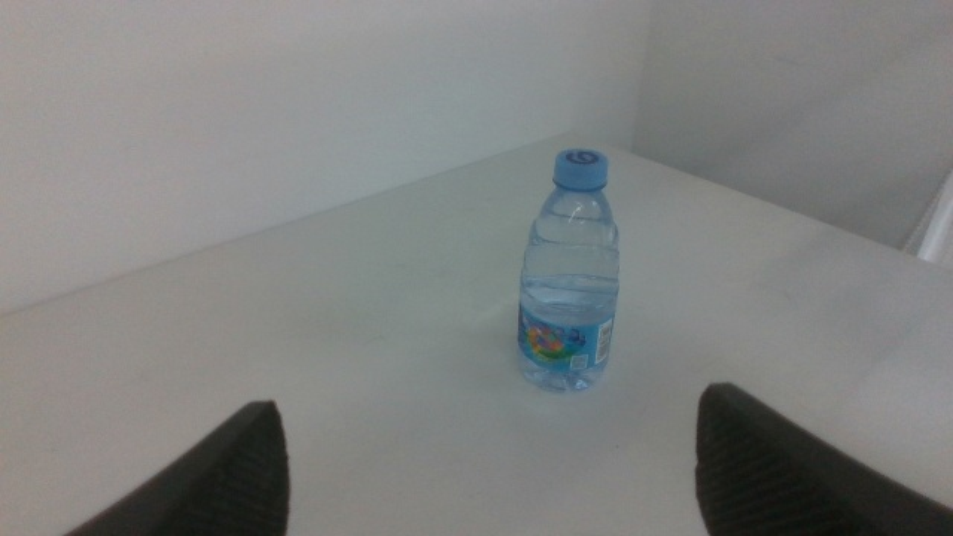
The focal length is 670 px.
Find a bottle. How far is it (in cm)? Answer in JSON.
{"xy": [571, 259], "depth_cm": 42.0}
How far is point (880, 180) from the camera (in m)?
0.789
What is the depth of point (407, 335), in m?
0.539
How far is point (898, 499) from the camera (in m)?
0.079
